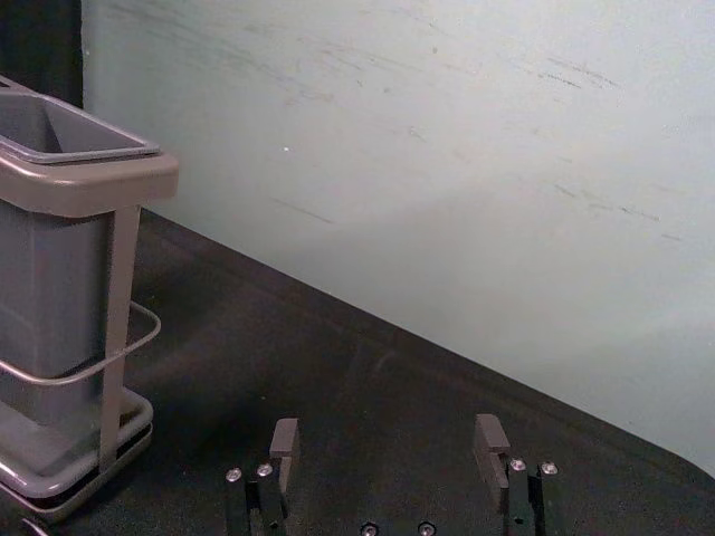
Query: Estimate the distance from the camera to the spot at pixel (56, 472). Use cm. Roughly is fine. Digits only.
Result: 19
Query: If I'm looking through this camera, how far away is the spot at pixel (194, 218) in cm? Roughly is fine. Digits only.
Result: 83
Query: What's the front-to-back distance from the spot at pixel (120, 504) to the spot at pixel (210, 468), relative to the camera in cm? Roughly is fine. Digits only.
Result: 3
